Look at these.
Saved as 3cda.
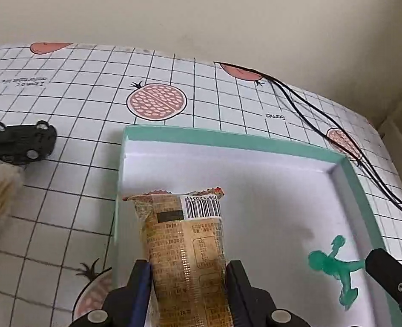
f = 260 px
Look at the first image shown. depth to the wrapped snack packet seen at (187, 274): 111 mm
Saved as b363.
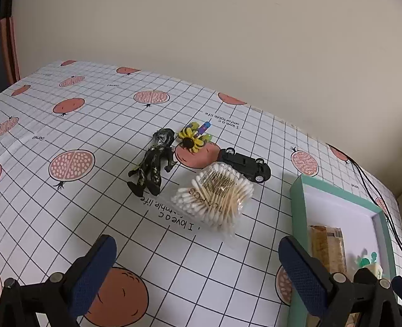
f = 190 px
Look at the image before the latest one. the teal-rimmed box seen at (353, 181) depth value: 231 mm
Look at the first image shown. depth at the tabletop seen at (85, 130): 226 mm
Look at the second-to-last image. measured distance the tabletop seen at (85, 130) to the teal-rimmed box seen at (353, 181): 263 mm
